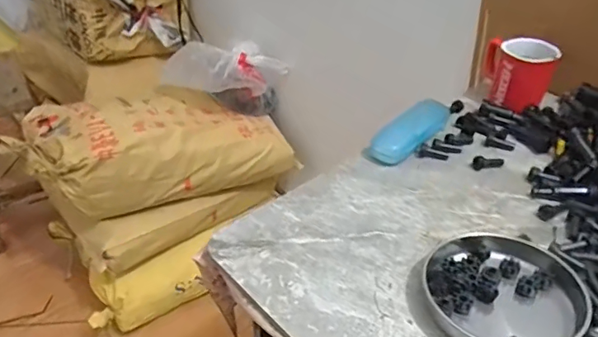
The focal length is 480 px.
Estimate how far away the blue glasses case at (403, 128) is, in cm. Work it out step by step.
Endpoints: (373, 159), (443, 104)
Actual size ≈ 12.2 cm
Size in pixels = √((443 - 373)² + (159 - 104)²) = 89 px
Depth = focal length · actual size / size in pixels = 480 · 12.2 / 89 = 65.8 cm
